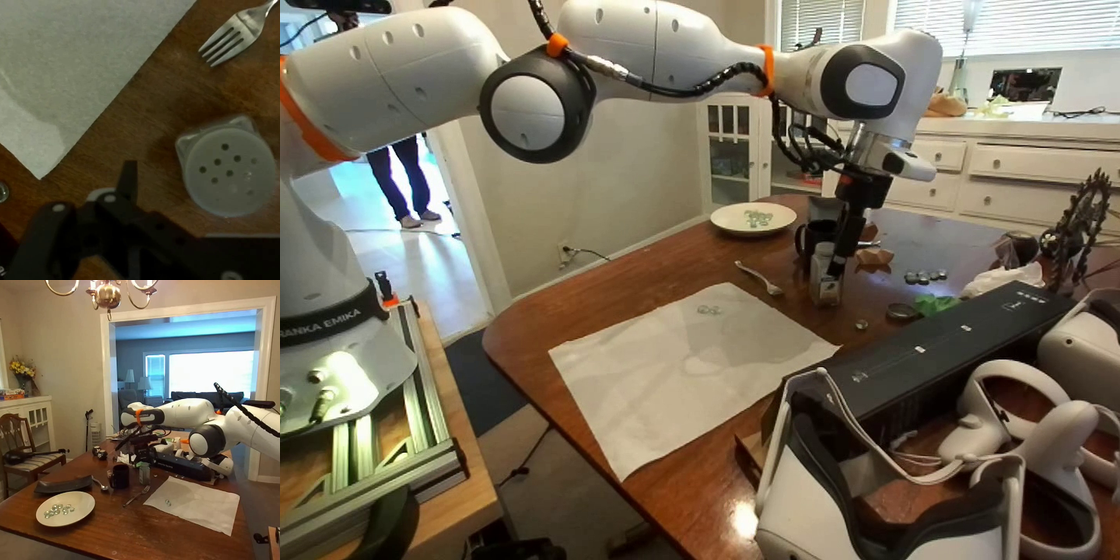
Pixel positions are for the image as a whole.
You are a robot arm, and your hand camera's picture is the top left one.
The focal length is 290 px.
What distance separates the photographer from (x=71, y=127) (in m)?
0.239

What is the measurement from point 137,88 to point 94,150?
62 millimetres

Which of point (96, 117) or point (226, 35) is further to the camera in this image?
point (96, 117)

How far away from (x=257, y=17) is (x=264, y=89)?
0.052m

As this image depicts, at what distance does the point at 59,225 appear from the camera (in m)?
0.098

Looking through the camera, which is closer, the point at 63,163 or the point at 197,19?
the point at 197,19

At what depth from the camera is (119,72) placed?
0.228 meters

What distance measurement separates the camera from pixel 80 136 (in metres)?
0.238

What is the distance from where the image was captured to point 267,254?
8.6cm

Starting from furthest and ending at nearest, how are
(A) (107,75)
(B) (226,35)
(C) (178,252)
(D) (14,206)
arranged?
1. (D) (14,206)
2. (A) (107,75)
3. (B) (226,35)
4. (C) (178,252)

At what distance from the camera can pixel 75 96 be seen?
23.6 centimetres

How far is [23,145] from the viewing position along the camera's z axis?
0.809 feet

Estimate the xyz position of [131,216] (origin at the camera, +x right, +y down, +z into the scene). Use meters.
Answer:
(-0.003, 0.027, 0.099)

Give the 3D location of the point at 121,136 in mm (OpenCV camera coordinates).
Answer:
(-15, -3, 232)

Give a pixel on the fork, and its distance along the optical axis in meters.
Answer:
[244,28], 0.205 meters

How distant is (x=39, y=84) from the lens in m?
0.241

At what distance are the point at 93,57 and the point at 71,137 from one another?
6.7 centimetres

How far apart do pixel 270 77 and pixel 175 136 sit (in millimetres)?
84
